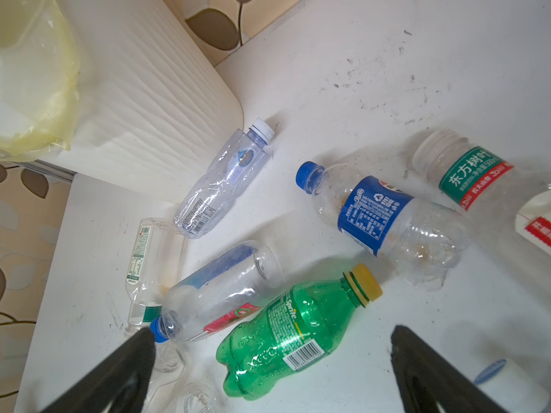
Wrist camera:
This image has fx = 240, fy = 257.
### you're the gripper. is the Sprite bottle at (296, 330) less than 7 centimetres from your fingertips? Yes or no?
No

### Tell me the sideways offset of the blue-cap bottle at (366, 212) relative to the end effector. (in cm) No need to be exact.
8 centimetres to the right or so.

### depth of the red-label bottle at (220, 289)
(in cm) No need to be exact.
Close to 24 centimetres.

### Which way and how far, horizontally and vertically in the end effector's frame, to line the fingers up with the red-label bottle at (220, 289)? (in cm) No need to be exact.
You'd move 5 centimetres to the left and 9 centimetres down.

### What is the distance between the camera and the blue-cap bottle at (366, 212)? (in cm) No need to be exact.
I'd estimate 20 centimetres.

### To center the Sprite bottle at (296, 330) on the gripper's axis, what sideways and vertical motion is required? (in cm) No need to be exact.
The sideways and vertical offset from the gripper's axis to the Sprite bottle at (296, 330) is 2 centimetres to the right and 9 centimetres down.

